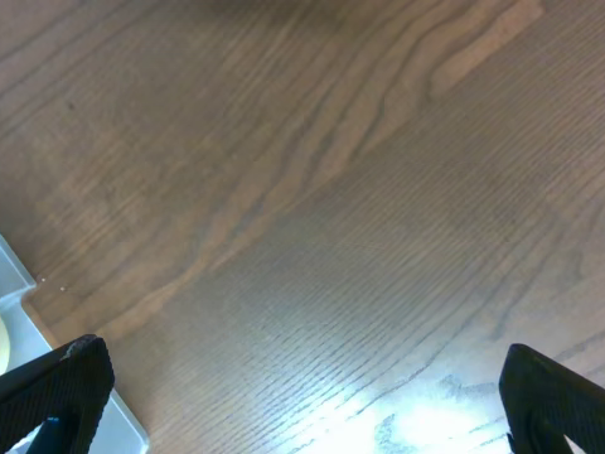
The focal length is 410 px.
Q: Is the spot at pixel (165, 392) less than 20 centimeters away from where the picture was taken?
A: Nope.
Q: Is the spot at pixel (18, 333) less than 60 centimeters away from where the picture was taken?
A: Yep.
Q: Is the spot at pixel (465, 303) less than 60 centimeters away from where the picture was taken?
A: Yep.
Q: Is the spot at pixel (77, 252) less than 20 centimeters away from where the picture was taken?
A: Nope.
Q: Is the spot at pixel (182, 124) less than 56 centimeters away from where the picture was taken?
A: Yep.
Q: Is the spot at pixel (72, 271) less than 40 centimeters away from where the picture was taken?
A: Yep.
